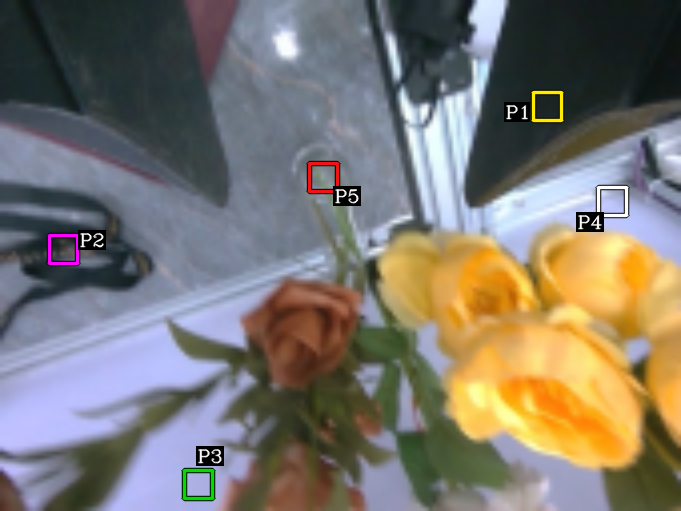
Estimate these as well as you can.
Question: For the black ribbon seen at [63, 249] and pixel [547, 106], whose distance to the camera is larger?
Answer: The black ribbon seen at [63, 249]

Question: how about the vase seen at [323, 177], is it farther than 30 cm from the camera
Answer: Yes

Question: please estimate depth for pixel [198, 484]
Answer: 41.6 cm

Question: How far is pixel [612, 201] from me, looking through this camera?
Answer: 56.9 cm

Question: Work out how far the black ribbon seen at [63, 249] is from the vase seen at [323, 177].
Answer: 31.2 cm

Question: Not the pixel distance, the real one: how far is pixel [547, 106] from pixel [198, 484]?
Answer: 46.2 cm

